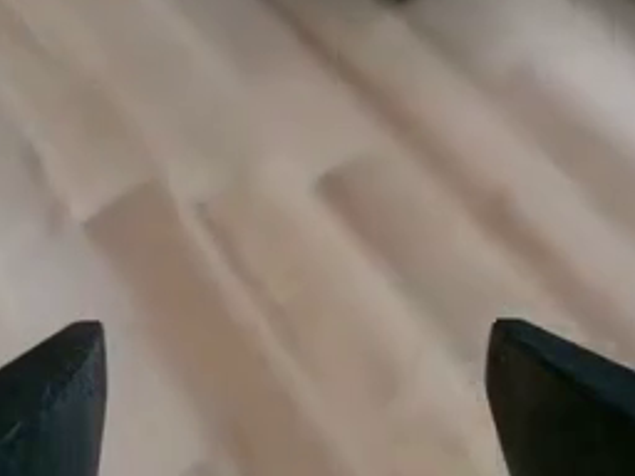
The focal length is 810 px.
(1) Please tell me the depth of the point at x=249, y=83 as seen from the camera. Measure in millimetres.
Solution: About 377 mm.
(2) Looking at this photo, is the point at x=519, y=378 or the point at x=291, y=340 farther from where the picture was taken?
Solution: The point at x=291, y=340.
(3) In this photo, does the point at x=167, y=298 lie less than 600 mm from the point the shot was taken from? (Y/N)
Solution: Y.
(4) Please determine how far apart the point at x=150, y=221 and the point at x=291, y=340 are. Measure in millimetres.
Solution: About 82 mm.
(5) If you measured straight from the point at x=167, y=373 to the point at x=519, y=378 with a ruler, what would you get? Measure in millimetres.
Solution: About 229 mm.
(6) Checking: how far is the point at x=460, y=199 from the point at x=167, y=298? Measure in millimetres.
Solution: About 128 mm.
